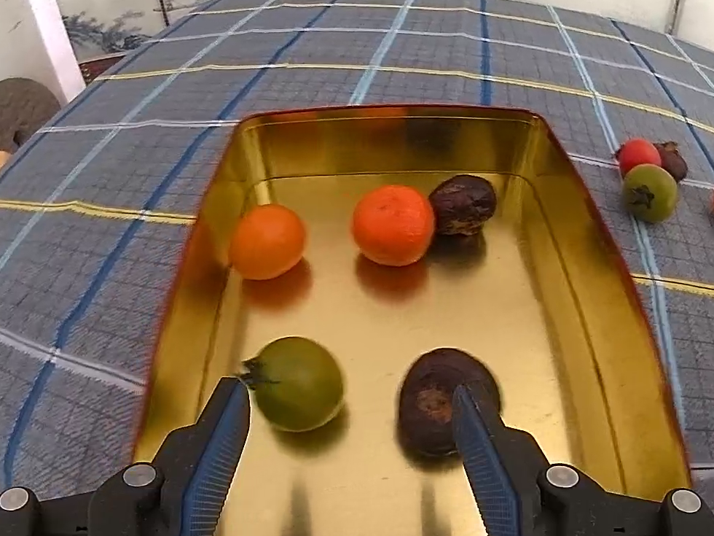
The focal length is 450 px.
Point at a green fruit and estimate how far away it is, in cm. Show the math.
Position in the image: (295, 377)
Edge pixels: (273, 341), (319, 426)
Size in the image = √((319 − 273)² + (426 − 341)²) = 97 px
True size ≈ 3.5 cm
Distance from the camera = focal length × true size / size in the image = 450 × 3.5 / 97 = 16.2 cm
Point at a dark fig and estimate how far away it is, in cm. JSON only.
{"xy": [667, 150], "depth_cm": 25.2}
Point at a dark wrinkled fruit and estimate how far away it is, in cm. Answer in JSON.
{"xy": [465, 200], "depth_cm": 21.3}
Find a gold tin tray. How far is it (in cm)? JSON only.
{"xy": [336, 529], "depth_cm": 14.5}
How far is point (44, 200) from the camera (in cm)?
28.9
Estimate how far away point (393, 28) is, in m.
0.454
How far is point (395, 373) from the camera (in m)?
0.186
